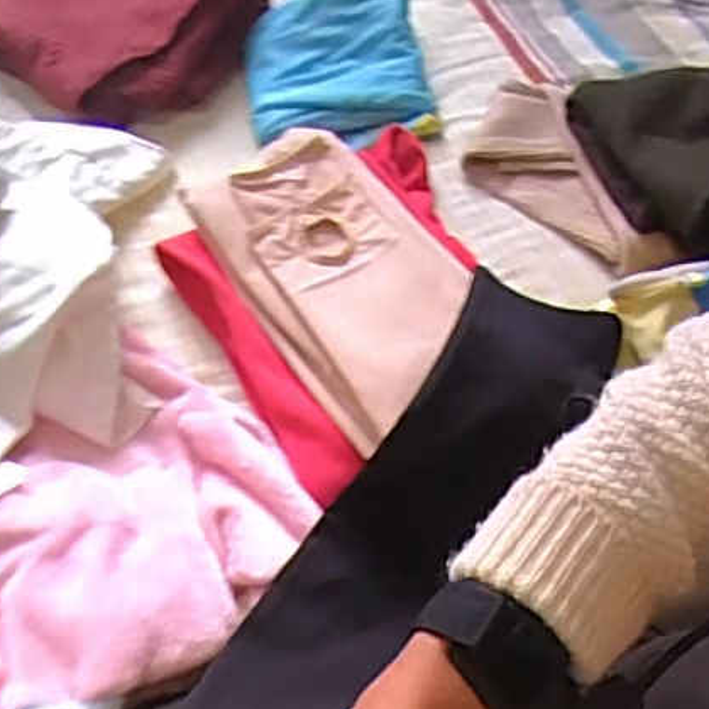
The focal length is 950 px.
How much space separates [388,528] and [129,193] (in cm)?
35.0

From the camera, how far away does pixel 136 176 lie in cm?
76.2

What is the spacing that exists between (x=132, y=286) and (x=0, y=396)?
0.145 meters

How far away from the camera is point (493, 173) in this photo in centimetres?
77.5

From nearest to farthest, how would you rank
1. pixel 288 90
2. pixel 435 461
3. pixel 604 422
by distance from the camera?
pixel 604 422
pixel 435 461
pixel 288 90

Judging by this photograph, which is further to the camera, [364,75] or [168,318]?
[364,75]

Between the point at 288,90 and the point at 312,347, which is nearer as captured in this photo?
the point at 312,347

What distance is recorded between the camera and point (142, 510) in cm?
58.0

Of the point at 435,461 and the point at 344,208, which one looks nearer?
the point at 435,461

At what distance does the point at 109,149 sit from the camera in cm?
76.1

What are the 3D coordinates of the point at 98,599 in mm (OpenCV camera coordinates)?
(-145, 139, 530)

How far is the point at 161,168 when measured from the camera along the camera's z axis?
2.567 feet

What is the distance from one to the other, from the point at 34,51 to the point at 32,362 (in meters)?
0.324

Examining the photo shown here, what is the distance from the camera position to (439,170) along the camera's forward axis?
785mm

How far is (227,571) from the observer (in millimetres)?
566

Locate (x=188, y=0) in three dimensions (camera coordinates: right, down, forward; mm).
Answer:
(-144, -306, 821)

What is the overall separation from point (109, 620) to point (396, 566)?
0.176 m

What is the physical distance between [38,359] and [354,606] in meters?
0.266

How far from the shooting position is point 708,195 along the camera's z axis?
68.6 cm

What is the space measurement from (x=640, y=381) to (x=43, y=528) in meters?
0.356

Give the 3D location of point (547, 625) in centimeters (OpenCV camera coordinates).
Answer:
(6.7, 9.5, 33.1)

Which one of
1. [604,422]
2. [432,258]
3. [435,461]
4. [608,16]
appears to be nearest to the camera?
[604,422]

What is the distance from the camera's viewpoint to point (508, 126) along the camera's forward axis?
2.546ft
